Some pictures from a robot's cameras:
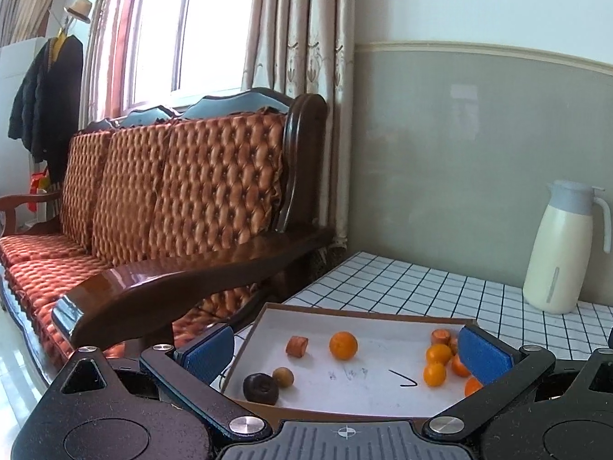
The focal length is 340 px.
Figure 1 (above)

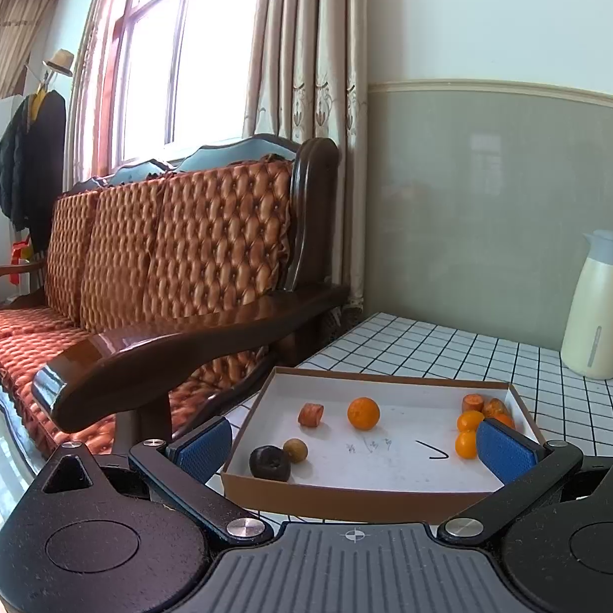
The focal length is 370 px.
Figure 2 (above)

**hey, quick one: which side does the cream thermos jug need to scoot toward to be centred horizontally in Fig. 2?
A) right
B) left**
B) left

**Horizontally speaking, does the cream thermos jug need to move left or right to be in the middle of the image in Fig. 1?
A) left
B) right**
A) left

